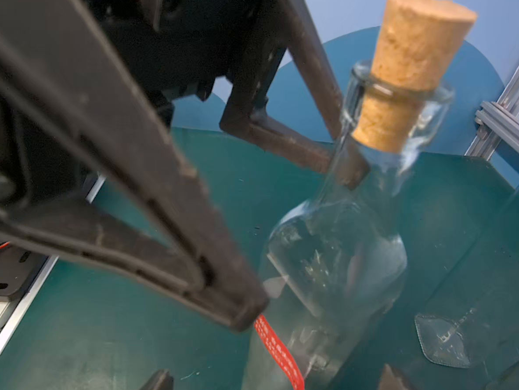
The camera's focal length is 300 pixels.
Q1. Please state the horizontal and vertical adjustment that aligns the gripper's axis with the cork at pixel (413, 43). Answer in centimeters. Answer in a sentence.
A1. The alignment correction needed for the cork at pixel (413, 43) in the tool frame is 3.8 centimeters to the right and 9.2 centimeters up.

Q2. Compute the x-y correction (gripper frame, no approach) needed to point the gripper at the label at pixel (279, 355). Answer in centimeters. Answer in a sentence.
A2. The sideways and vertical offset from the gripper's axis to the label at pixel (279, 355) is 0.4 centimeters to the right and 4.2 centimeters down.

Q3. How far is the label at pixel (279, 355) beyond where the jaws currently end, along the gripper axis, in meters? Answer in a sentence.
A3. The axial distance from the jaws to the label at pixel (279, 355) is 0.048 meters.

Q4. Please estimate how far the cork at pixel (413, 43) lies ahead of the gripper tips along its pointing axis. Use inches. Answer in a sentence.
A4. For the fingertips to be even with the cork at pixel (413, 43), the arm must advance 1.2 inches.

